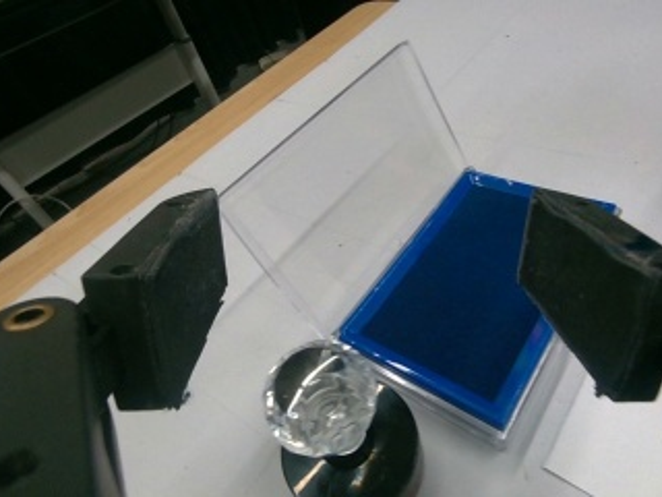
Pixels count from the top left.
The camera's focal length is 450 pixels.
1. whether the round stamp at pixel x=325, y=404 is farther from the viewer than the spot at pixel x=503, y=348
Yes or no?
No.
